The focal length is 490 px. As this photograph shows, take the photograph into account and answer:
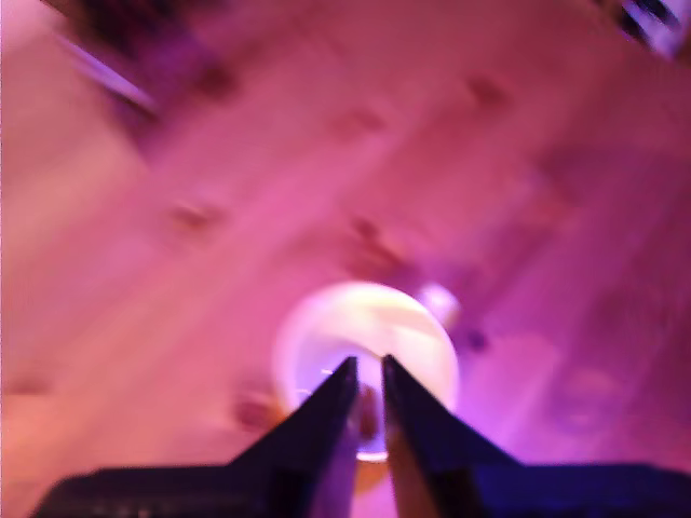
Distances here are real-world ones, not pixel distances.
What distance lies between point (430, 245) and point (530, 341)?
0.09 meters

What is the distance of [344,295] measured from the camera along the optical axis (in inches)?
9.59

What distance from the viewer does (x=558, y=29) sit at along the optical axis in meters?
0.46

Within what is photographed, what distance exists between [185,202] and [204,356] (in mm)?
122

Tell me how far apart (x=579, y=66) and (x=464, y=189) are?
17.8 cm

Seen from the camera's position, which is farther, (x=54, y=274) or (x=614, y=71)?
(x=614, y=71)

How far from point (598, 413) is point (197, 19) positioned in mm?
458

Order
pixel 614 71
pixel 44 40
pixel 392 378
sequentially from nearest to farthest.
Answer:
pixel 392 378 < pixel 44 40 < pixel 614 71

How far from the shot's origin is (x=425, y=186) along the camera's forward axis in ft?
1.22

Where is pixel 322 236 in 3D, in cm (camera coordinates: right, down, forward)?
(-1.9, -1.9, 35.1)

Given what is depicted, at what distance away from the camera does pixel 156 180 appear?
1.219ft

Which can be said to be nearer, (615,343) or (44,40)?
(44,40)

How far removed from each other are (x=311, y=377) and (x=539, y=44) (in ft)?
1.25

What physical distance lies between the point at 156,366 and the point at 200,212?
0.381 ft

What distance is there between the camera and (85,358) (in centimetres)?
30.8

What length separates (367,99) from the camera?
41.3 centimetres

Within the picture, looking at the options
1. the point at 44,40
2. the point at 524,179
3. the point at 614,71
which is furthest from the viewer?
the point at 614,71

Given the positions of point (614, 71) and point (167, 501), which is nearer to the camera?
point (167, 501)

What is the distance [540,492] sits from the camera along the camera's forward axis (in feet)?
0.18

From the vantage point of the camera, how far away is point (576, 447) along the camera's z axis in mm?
285

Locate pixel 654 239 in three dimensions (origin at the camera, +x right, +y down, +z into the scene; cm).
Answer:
(22.0, -1.7, 35.2)

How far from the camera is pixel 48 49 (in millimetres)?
275

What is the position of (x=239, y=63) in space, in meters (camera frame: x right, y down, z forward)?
(-0.096, -0.176, 0.431)
